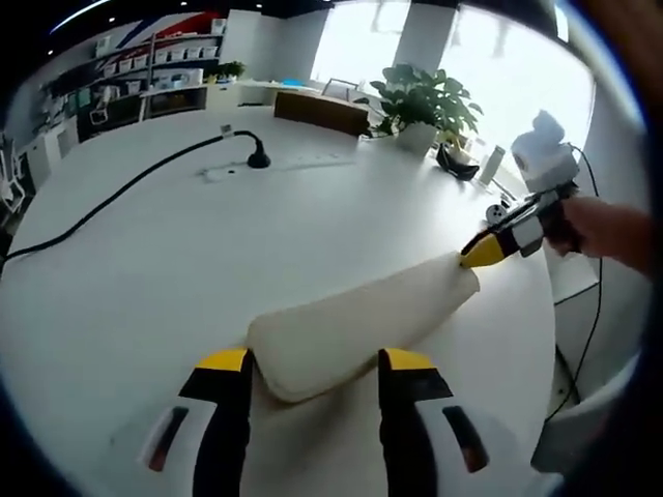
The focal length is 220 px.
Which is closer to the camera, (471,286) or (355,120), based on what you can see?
(471,286)

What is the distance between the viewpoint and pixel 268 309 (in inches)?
6.44

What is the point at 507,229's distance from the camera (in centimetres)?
15.4

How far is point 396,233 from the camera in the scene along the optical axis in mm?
282

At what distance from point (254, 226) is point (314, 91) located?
3.277 m

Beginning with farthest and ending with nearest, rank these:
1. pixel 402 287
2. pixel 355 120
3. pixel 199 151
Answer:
1. pixel 355 120
2. pixel 199 151
3. pixel 402 287

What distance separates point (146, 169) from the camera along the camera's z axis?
10.34 inches

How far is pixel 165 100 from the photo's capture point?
282.3 cm

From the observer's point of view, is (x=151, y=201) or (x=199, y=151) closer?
(x=151, y=201)

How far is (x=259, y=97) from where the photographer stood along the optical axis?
324.9 cm

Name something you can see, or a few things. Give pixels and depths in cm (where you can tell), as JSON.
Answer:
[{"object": "white tabletop", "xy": [186, 238], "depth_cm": 19.0}, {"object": "black cable", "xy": [123, 191]}, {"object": "cream-coloured cutlery case", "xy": [363, 323], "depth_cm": 12.5}, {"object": "potted plant", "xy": [425, 104], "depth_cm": 57.5}]

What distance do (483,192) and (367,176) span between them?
2.031 ft

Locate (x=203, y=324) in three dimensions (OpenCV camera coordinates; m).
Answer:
(-0.090, 0.055, 0.139)

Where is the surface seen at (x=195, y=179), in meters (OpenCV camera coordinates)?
(-0.185, -0.101, 0.265)

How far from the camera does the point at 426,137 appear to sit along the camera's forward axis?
0.648m

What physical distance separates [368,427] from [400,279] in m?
0.113

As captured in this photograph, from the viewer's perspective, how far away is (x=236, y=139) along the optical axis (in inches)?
16.01

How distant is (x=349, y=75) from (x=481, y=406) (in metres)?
3.838
